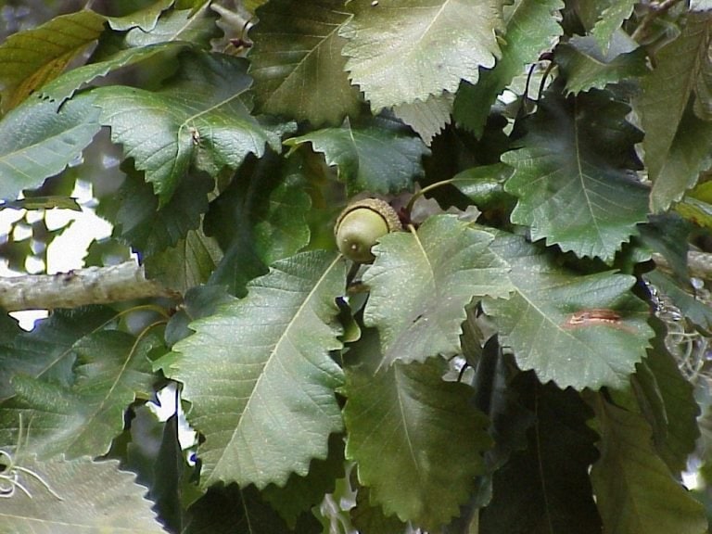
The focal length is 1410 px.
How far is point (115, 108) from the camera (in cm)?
46.5
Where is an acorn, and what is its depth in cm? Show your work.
Pixel: (364, 227)
Opposite edges: (341, 252), (387, 203)
Size in pixels = sqrt((387 - 341)**2 + (252 - 203)**2) = 67 px
Physical size ~ 2.2 cm
Depth = focal length * physical size / size in pixels = 1410 * 2.2 / 67 = 46.3 cm
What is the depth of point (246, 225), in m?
0.49
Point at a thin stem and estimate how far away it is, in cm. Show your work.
Pixel: (424, 192)
Opposite edges: (405, 207), (451, 178)
Size in pixels = sqrt((451 - 405)**2 + (207 - 178)**2) = 54 px
Physical size ~ 1.9 cm
Depth = focal length * physical size / size in pixels = 1410 * 1.9 / 54 = 49.6 cm
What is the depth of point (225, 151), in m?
0.47
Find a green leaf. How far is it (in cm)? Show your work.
Pixel: (267, 374)
Opposite edges: (230, 481), (306, 253)
Size in pixels = sqrt((306 - 230)**2 + (481 - 253)**2) = 240 px
Physical size ~ 7.3 cm
Depth = focal length * physical size / size in pixels = 1410 * 7.3 / 240 = 42.9 cm
